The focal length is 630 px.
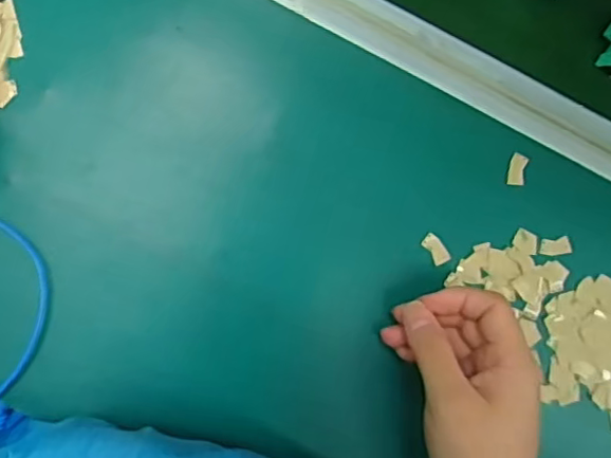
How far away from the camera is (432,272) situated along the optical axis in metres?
0.42

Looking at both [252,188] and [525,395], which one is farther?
[252,188]

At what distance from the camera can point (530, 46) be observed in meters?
0.44

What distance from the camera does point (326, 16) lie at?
0.40 meters

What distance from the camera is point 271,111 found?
0.68 meters

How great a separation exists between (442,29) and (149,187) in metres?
0.43

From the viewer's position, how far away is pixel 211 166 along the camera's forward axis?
0.71 meters

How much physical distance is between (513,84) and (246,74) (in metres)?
0.34

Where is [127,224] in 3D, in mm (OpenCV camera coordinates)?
(-210, -6, 729)

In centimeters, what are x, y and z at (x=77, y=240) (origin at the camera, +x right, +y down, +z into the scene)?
(-26.7, 1.3, 72.5)

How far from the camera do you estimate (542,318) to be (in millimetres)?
424

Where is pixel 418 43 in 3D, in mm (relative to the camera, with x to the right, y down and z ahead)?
(74, -122, 405)

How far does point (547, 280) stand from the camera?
1.385 feet

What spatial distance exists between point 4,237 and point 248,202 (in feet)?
1.10

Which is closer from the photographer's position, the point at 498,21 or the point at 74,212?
the point at 498,21

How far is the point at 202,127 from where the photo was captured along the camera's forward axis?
0.72 meters

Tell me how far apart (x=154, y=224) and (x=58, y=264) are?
11.8cm

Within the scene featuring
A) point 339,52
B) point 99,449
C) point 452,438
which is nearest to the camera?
point 99,449

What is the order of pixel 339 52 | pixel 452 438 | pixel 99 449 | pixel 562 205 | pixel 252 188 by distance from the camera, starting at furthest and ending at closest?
pixel 252 188 > pixel 339 52 > pixel 562 205 > pixel 452 438 > pixel 99 449

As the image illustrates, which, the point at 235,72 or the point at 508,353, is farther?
the point at 235,72

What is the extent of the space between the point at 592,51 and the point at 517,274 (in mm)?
173

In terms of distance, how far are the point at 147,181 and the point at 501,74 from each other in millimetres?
449

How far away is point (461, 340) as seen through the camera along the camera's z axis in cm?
39.7
